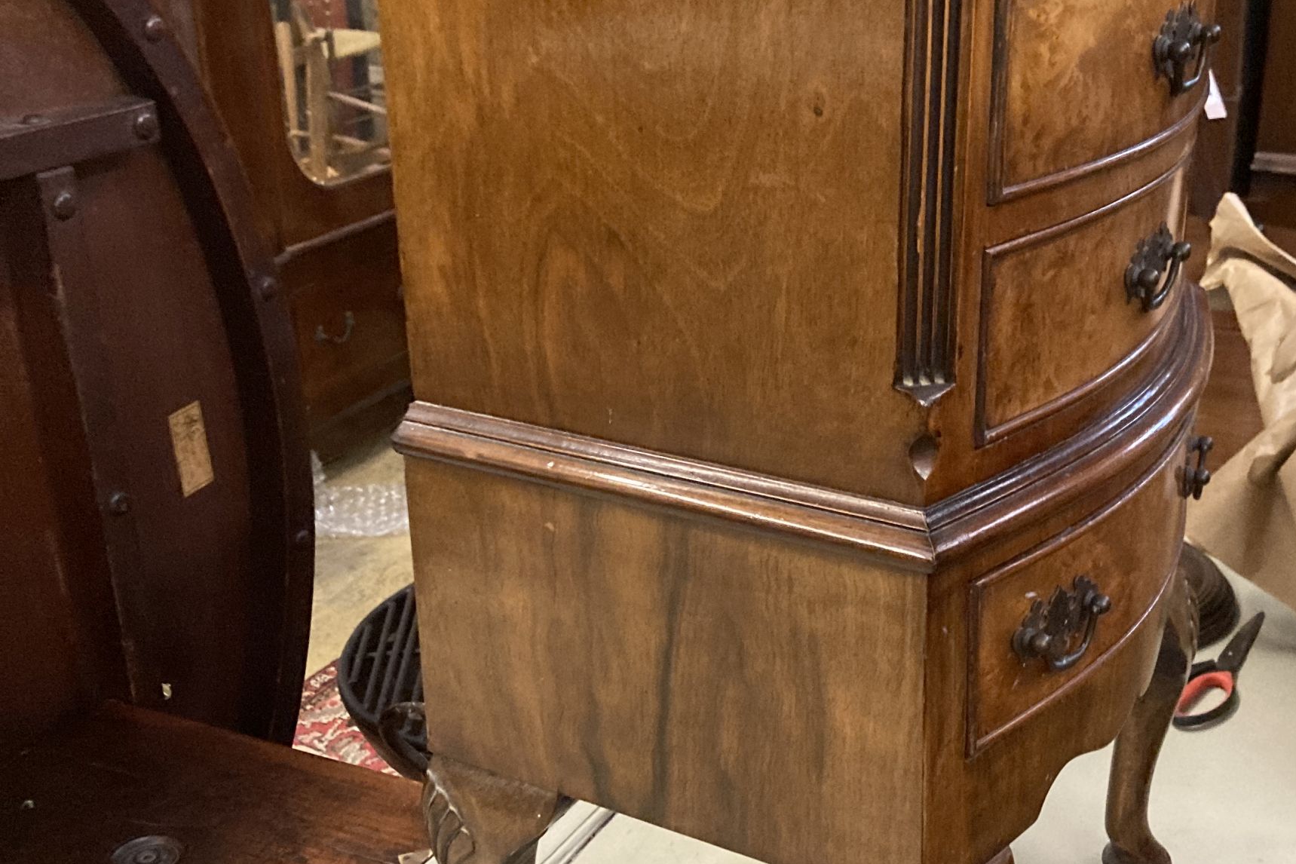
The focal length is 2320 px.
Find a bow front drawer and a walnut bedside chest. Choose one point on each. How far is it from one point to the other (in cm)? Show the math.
Bow front drawer: pixel (1072, 602), depth ≈ 100.0 cm
Walnut bedside chest: pixel (797, 216), depth ≈ 90.3 cm
Gap in the image plane ≈ 19.7 cm
Depth gap = 100.0 - 90.3 = 9.7 cm
Distance = sqrt(gap in the image plane^2 + depth gap^2) = sqrt(19.7^2 + 9.7^2) = 22.0 cm
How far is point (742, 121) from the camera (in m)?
0.901
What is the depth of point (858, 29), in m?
0.867
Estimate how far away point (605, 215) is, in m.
0.943
